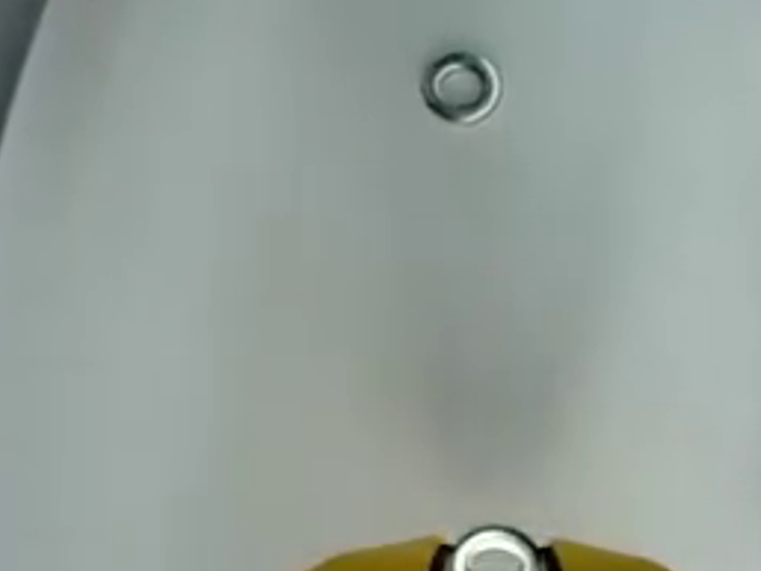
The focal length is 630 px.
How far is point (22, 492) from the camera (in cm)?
13.8
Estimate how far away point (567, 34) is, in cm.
15.5
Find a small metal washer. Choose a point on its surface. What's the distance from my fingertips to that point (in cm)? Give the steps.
Where the fingertips would meet: pixel (484, 559), depth: about 12.5 cm
Small metal washer: pixel (460, 69), depth: about 15.3 cm
Ahead = object depth - fingertip depth = 15.3 - 12.5 = 2.8 cm
Right of the fingertips: about -0.5 cm
Down from the fingertips: about -11.3 cm
Distance = sqrt(ahead^2 + right^2 + down^2) = sqrt(2.8^2 + (-0.5)^2 + (-11.3)^2) = 11.7 cm
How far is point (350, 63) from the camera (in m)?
0.154
